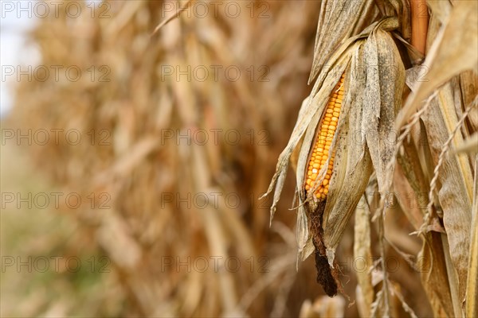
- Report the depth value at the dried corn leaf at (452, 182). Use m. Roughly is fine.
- 0.92 metres.
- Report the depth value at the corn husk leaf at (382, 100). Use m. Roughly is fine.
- 0.87 metres.
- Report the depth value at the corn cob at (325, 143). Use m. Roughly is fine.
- 0.88 metres.
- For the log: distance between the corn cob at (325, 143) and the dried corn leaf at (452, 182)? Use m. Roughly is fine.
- 0.15 metres.
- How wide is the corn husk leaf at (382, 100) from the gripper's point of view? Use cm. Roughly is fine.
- 4 centimetres.
